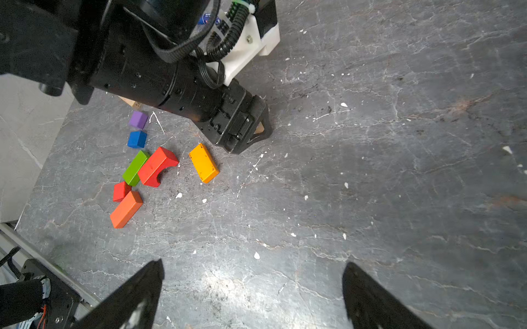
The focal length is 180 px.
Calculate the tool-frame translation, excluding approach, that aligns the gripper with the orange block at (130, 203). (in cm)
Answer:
Left by 21.3 centimeters, down by 11.9 centimeters.
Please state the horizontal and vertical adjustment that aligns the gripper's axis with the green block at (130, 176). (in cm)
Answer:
Left by 22.4 centimeters, down by 8.7 centimeters.
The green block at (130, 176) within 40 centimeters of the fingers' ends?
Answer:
Yep.
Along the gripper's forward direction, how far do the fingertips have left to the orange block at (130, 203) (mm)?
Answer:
205 millimeters.
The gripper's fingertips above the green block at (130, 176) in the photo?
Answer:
Nope.
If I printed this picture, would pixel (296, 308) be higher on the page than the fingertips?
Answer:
Nope.
